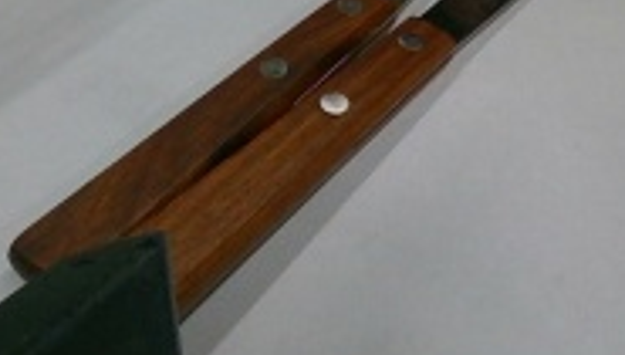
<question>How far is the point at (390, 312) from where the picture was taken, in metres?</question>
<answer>0.13m</answer>
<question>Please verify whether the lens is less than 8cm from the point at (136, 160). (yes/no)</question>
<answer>no</answer>
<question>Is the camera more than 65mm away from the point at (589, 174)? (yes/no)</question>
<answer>yes</answer>
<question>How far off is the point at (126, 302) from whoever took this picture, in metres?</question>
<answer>0.08m</answer>
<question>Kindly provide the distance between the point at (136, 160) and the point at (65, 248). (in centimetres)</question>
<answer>2cm</answer>
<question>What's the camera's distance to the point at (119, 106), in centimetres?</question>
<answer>17cm</answer>
